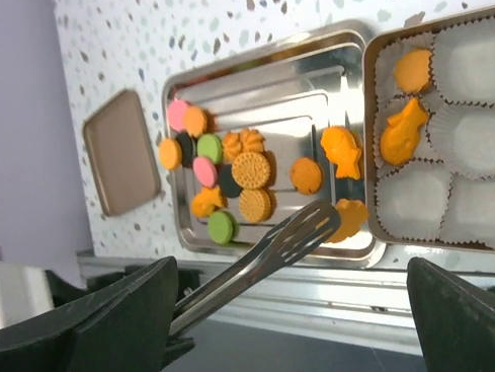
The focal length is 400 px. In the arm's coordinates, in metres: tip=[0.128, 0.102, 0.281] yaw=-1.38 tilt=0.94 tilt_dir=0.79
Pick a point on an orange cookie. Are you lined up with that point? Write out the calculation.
Orange cookie: pixel (250, 168)
Going straight down, the gripper lands at: (474, 204)
Error right in the image: about -0.259 m
Error up in the image: about 0.029 m
Image right, in the arm's axes = (cos(yaw), sin(yaw)) = (cos(-1.38), sin(-1.38)) = (0.190, -0.982)
Image up, in the arm's axes = (-sin(yaw), cos(yaw)) = (0.982, 0.190)
Move = error right * image right + error up * image up = -0.259 * (0.190, -0.982) + 0.029 * (0.982, 0.190) = (-0.021, 0.260) m
Goal = tip + move = (0.128, 0.102) + (-0.021, 0.260) = (0.107, 0.362) m
Length of the move = sqrt((-0.021)^2 + 0.260^2) = 0.261 m
Lined up (within 0.02 m)? 0.261 >= 0.02, so no
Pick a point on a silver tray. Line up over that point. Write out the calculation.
Silver tray: pixel (291, 87)
Going straight down, the gripper lands at: (474, 204)
Error right in the image: about -0.210 m
Error up in the image: about 0.123 m
Image right, in the arm's axes = (cos(yaw), sin(yaw)) = (cos(-1.38), sin(-1.38)) = (0.190, -0.982)
Image up, in the arm's axes = (-sin(yaw), cos(yaw)) = (0.982, 0.190)
Move = error right * image right + error up * image up = -0.210 * (0.190, -0.982) + 0.123 * (0.982, 0.190) = (0.081, 0.230) m
Goal = tip + move = (0.128, 0.102) + (0.081, 0.230) = (0.209, 0.332) m
Length of the move = sqrt(0.081^2 + 0.230^2) = 0.244 m
Lined up before moving (within 0.02 m)? 0.244 >= 0.02, so no
